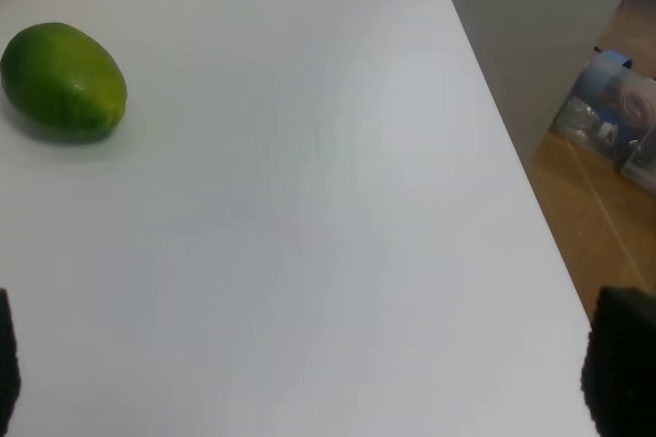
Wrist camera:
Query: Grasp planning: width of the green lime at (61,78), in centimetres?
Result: 8.0 cm
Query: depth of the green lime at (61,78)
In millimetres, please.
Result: 422 mm
